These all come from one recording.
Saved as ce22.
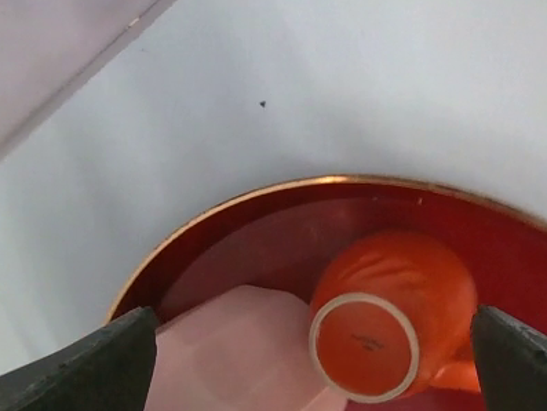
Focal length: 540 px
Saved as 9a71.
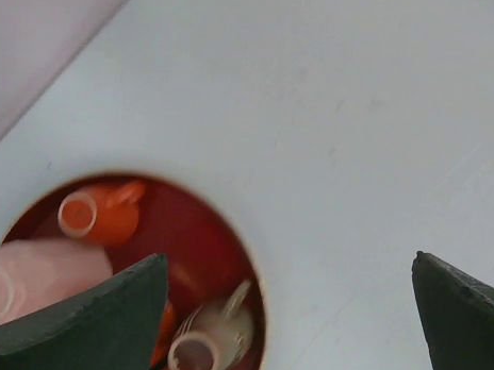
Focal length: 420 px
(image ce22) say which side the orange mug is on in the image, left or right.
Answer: right
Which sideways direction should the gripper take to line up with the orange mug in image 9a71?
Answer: left
